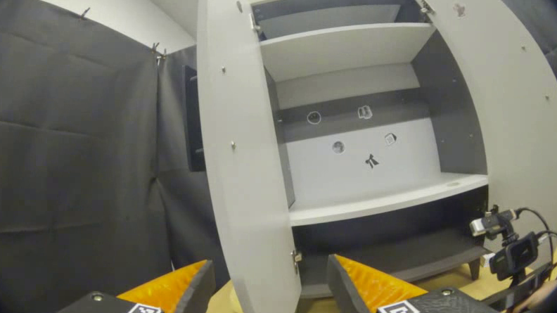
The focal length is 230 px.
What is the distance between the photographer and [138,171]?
766 mm

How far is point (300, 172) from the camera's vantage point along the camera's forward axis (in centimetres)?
67.0

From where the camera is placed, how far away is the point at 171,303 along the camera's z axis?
8.1cm

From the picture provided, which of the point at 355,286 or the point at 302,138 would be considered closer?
the point at 355,286

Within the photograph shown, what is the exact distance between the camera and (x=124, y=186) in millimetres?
745

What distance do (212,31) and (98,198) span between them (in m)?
0.844

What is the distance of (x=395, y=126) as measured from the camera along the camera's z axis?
2.042ft

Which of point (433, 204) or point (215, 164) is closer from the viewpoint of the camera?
point (215, 164)

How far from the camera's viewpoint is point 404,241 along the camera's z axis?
1.702ft

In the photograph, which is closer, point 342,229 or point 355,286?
point 355,286

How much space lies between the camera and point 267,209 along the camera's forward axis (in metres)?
0.315

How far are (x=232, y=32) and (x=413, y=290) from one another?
0.402 metres

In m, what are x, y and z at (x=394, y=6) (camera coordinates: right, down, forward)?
(0.387, -0.550, 0.502)

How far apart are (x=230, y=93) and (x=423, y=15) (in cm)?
60.0

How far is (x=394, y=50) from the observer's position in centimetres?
54.4

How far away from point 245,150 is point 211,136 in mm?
77

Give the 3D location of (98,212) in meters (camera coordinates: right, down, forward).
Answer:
(-0.693, 0.254, 0.642)

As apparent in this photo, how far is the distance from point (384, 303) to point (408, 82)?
2.473ft

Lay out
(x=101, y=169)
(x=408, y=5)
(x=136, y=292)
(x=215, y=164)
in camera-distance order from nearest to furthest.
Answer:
(x=136, y=292), (x=215, y=164), (x=408, y=5), (x=101, y=169)

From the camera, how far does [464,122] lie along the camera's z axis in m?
0.396

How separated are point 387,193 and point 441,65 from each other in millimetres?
424

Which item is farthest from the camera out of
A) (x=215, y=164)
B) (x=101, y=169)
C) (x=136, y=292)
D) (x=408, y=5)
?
(x=101, y=169)

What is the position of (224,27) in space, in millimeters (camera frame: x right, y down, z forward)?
(-77, -214, 271)
